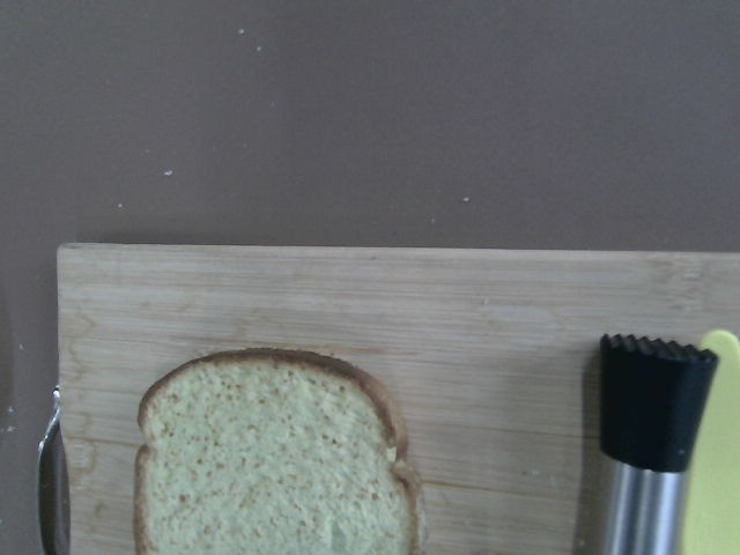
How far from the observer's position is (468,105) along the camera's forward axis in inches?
8.20

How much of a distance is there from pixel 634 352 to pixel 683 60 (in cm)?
11.1

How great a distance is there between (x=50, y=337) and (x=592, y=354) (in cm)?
24.2

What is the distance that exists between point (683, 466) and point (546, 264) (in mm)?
74

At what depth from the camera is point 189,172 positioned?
237 millimetres

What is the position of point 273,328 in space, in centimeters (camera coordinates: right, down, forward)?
(-3.9, 2.1, 21.2)

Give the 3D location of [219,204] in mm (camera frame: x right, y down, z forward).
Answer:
(-67, -31, 234)

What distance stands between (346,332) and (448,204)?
0.064 m

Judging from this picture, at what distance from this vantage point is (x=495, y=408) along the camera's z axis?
7.52 inches

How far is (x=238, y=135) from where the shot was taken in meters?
0.231

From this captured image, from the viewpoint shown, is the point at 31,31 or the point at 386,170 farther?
the point at 31,31

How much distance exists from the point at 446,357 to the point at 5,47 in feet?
0.846

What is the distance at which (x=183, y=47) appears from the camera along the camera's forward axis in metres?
0.237

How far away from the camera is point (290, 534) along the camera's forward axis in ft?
0.629

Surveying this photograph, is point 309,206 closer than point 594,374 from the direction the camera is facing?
No

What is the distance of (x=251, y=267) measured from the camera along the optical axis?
0.213m

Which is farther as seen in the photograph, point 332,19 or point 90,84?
point 90,84

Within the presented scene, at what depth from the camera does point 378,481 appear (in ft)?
0.613

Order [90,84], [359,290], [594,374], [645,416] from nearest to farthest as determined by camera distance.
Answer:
[645,416]
[594,374]
[359,290]
[90,84]

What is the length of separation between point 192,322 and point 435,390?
10.2 centimetres

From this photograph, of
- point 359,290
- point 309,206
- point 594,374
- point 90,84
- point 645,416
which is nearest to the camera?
point 645,416

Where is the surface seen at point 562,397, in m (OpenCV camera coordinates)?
(0.066, 0.042, 0.185)

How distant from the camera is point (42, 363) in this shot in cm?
25.9
